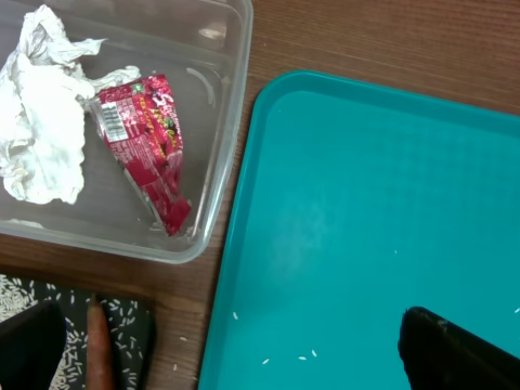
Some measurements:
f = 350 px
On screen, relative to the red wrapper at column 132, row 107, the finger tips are lower.
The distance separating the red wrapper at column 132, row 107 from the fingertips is 0.242 meters.
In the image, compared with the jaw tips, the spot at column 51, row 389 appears lower.
